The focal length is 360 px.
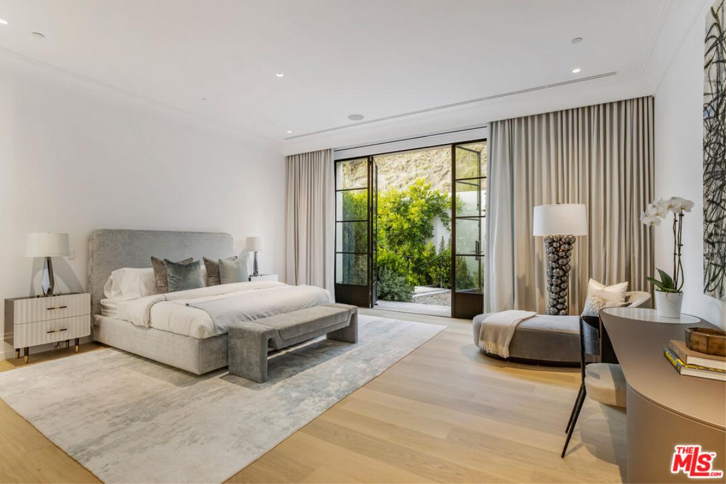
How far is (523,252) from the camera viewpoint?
15.4 ft

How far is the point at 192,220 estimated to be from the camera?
5160 millimetres

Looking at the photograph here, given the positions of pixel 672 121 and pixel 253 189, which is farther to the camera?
pixel 253 189

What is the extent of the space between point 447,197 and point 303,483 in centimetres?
755

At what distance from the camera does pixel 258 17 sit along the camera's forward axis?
2.83 m

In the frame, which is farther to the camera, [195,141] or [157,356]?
[195,141]

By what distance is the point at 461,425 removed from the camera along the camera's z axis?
228 centimetres

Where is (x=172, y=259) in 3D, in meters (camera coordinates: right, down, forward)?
(-2.47, 0.23, 4.71)

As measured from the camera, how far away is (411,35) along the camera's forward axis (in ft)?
10.2

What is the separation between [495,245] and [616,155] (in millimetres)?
1670

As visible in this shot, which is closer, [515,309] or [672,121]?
[672,121]

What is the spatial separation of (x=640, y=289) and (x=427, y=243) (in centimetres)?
501

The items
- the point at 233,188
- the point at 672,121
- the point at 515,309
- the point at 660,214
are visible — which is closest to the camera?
the point at 660,214

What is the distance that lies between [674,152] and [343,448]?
350 centimetres

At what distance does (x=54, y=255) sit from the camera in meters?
3.40

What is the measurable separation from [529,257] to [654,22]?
263cm

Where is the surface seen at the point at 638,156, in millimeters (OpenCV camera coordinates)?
(3076, -959, 4074)

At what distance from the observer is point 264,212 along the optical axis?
6.32m

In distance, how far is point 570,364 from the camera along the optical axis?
3.29 meters

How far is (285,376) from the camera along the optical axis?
3.08 metres

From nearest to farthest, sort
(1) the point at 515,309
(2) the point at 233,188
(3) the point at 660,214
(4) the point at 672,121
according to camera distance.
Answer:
(3) the point at 660,214
(4) the point at 672,121
(1) the point at 515,309
(2) the point at 233,188

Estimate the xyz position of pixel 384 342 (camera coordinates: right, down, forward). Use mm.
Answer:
(239, 1124, 4059)

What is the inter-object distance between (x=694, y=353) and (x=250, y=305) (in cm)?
314
